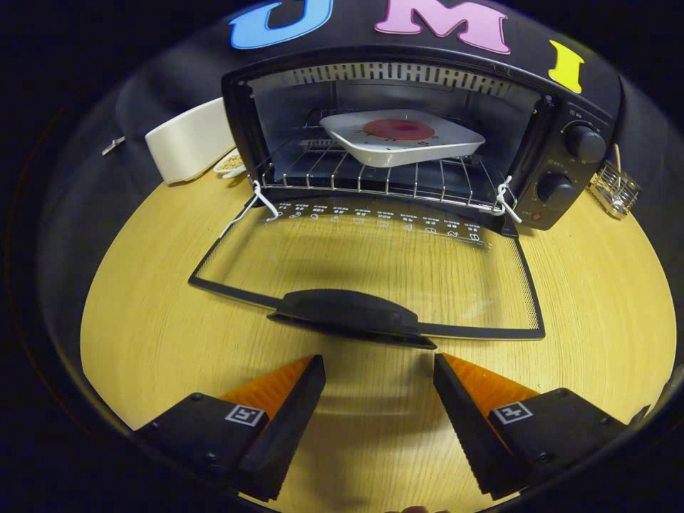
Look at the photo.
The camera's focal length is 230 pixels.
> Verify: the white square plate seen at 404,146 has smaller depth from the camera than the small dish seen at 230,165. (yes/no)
Yes.
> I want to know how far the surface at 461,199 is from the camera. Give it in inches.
6.5
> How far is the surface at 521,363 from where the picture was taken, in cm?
12.3
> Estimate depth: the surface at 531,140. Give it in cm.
11.4
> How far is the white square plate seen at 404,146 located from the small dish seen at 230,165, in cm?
30.4
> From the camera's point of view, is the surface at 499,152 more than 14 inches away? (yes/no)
No.
